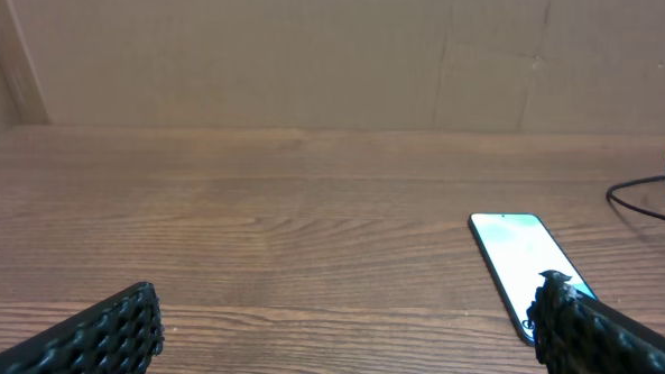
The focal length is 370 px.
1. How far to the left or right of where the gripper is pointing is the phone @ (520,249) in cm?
17.9 centimetres right.
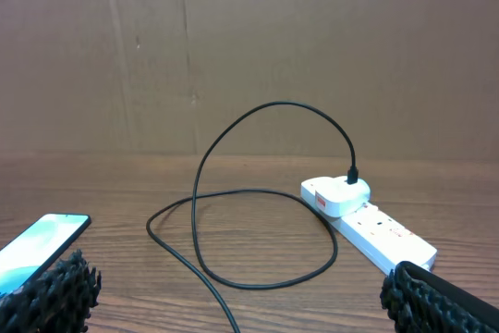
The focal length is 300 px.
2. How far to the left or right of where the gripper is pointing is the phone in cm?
26.9 centimetres left.
